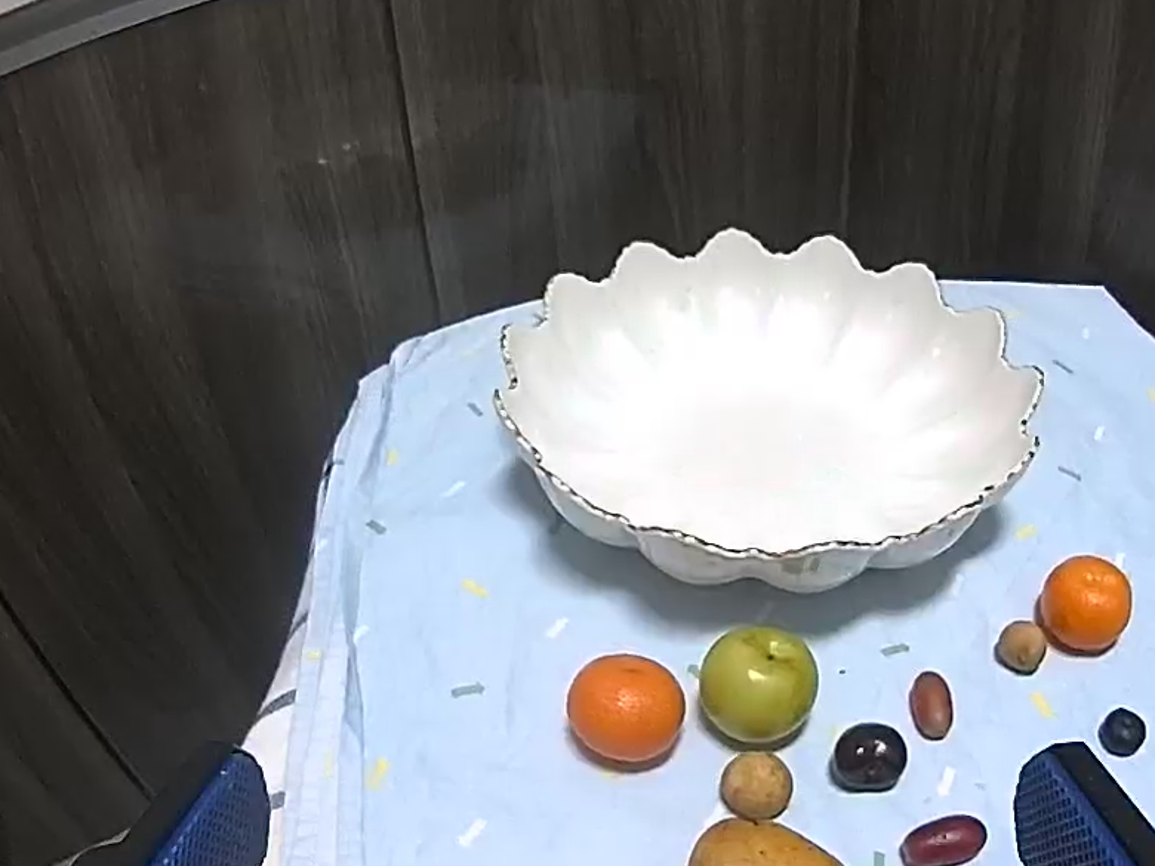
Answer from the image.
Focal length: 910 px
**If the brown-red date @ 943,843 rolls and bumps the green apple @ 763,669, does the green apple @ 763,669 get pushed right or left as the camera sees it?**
left

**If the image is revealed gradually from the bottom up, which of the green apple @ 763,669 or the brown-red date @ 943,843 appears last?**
the green apple

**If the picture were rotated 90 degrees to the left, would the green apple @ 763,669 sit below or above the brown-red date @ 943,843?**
below

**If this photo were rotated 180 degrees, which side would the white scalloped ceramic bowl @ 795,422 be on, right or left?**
left

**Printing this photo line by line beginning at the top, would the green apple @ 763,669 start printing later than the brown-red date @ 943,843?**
no

